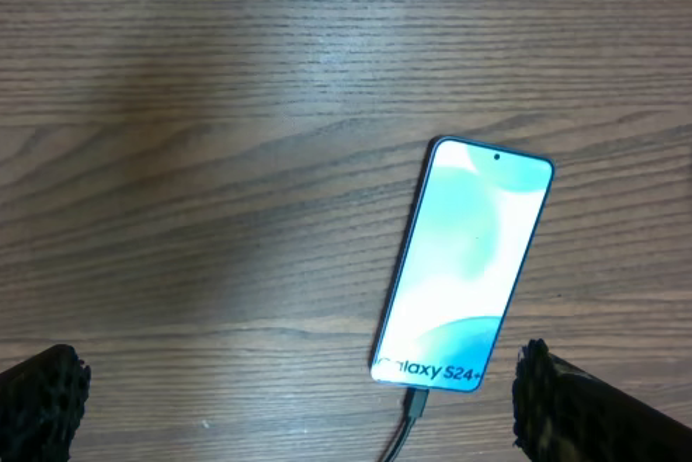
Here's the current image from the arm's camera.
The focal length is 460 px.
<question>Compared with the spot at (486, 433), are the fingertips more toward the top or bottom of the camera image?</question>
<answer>top</answer>
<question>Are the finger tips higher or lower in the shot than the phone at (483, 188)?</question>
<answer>lower</answer>
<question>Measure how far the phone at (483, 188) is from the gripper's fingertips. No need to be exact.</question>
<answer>about 0.20 m</answer>
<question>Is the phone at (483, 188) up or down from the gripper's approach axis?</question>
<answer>down</answer>
